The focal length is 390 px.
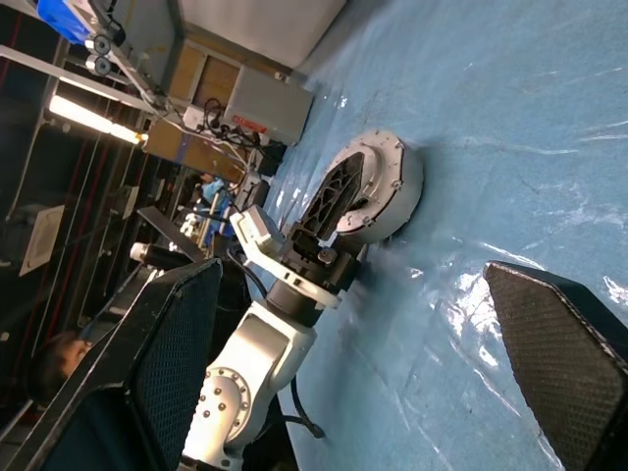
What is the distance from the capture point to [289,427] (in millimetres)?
376

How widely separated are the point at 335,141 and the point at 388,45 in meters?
0.145

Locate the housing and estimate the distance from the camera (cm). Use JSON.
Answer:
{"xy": [381, 185], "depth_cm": 30.0}

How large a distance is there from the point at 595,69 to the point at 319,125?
55.4cm

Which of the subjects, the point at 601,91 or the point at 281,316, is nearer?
the point at 601,91

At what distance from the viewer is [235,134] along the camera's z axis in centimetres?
117.7

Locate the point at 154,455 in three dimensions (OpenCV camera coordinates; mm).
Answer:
(-26, 36, 64)

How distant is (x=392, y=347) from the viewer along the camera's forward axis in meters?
0.262

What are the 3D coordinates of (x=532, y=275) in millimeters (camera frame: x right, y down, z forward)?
(48, 8, 83)

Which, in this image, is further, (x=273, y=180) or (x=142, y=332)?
(x=273, y=180)

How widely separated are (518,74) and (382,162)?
0.356 feet

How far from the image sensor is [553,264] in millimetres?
171

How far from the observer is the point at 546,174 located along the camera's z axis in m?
0.192

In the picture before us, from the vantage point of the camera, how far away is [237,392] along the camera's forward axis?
0.289m

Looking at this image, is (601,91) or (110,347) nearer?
(110,347)

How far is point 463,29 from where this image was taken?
324mm

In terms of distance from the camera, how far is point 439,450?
7.69 inches

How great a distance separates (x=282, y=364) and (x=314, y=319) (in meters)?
0.046
